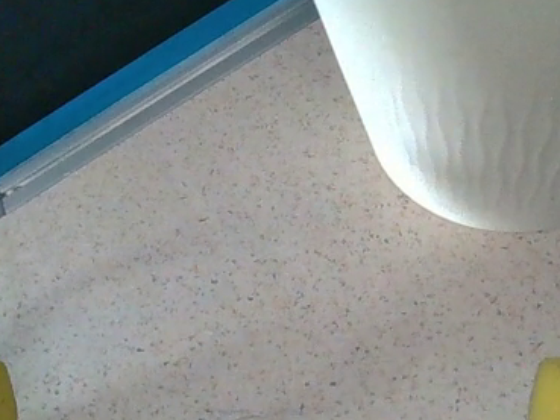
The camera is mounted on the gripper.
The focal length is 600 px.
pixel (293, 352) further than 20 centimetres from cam Yep.
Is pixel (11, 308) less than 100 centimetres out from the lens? Yep.
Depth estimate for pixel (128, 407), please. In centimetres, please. 46.0 centimetres.
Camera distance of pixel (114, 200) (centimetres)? 55.2 centimetres.
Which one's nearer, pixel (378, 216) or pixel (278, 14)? Pixel (378, 216).
